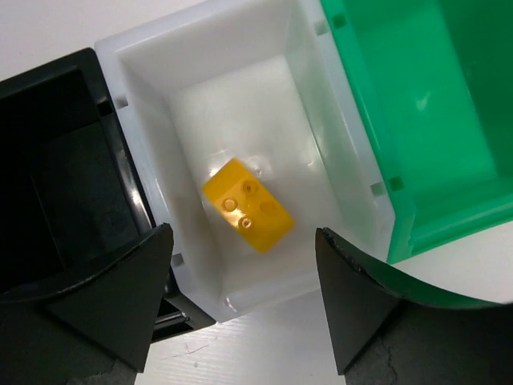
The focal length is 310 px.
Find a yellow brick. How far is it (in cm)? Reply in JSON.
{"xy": [236, 192], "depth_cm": 22.1}
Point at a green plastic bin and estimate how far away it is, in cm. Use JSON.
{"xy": [428, 63], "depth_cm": 23.2}
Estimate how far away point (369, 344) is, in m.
0.08
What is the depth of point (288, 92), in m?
0.24
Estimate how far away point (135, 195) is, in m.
0.17
